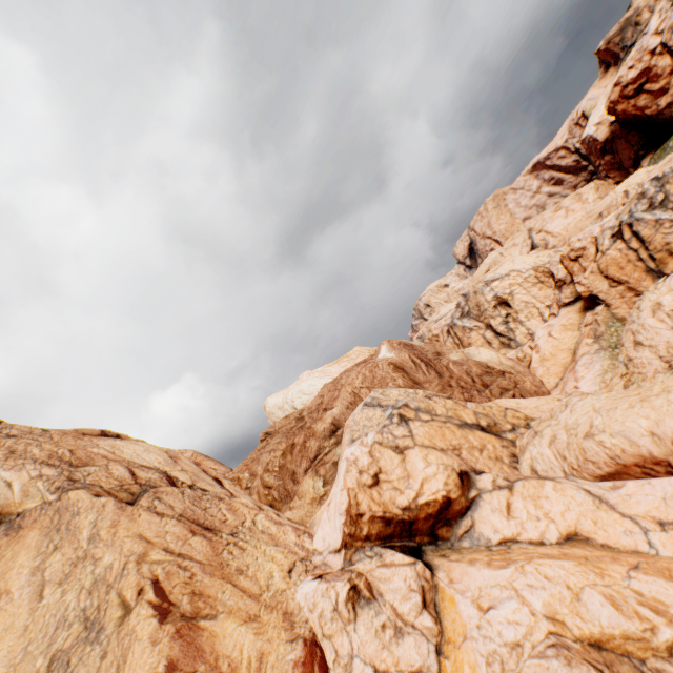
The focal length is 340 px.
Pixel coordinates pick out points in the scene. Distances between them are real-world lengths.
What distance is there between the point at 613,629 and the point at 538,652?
156 cm

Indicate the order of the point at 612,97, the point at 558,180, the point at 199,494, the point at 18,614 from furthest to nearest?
the point at 558,180 > the point at 612,97 > the point at 199,494 > the point at 18,614

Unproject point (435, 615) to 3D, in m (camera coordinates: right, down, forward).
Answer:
(2.65, 7.43, 8.96)

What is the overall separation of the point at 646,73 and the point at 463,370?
59.9m

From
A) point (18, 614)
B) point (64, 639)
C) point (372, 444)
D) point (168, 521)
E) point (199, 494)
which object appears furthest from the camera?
point (199, 494)

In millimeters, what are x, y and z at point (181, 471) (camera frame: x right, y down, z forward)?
(-8189, 7134, 17766)

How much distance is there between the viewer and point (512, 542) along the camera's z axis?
10.1 m

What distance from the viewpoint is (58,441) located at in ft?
52.3

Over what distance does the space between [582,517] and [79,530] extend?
14.9 metres

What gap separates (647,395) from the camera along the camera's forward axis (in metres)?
9.86

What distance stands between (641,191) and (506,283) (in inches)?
820

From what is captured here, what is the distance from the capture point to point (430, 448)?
42.2 ft

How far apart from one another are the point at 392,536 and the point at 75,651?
28.3ft

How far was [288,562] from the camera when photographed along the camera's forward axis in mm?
11953

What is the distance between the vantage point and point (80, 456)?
1501 cm

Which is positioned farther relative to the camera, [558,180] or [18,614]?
[558,180]

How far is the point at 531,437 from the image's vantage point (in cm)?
1323

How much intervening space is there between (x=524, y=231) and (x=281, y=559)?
65440mm

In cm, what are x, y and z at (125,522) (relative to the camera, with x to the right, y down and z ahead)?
(-678, 597, 1083)

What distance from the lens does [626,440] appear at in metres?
9.48

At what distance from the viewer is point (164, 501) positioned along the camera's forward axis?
12.9 meters

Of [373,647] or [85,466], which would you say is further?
[85,466]

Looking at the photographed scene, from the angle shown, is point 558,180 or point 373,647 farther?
point 558,180
